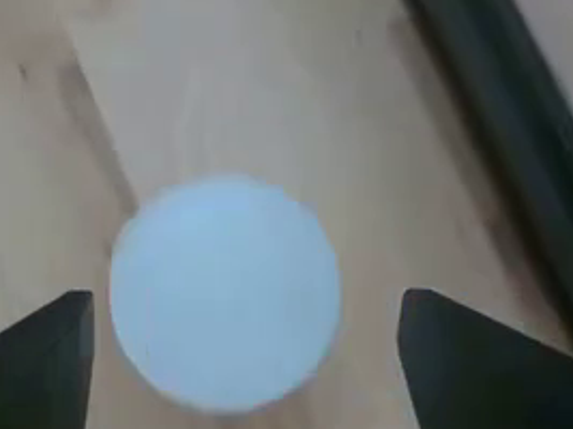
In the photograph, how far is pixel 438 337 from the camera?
0.095 m

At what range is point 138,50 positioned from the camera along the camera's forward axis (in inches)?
8.09

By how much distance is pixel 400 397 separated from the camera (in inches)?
7.86

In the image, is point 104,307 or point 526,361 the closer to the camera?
point 526,361

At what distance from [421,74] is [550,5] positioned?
0.038 meters

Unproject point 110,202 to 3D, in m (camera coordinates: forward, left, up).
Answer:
(0.200, 0.052, 0.003)

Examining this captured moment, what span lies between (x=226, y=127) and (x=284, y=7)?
0.133 feet

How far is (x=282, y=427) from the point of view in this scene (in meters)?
0.197

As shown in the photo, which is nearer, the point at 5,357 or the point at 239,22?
the point at 5,357

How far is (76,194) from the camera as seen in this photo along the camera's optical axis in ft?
0.656

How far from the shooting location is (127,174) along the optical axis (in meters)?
0.201

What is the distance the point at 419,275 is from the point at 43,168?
113mm

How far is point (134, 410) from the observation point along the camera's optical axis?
195 mm

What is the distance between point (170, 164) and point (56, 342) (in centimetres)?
12.5

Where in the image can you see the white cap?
(224,290)

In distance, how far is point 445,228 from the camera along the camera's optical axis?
0.673ft

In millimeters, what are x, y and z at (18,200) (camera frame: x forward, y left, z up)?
(199, 80, 4)

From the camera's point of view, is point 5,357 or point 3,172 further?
point 3,172
